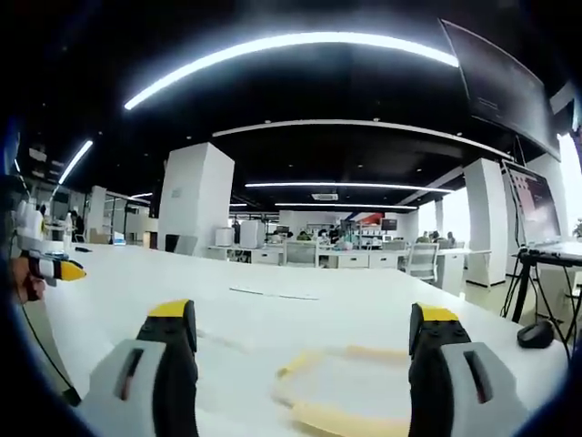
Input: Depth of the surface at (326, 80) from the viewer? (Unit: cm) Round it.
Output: I'd estimate 201 centimetres.
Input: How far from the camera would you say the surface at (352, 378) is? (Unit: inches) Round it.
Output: Somewhere near 7 inches.
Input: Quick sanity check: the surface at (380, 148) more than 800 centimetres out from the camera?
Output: No.
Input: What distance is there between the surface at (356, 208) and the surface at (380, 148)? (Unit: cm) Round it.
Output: 226 centimetres or so.
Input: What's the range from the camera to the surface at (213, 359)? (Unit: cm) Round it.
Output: Estimated at 20 centimetres.
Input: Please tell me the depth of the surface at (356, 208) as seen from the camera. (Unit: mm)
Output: I'd say 5439 millimetres.
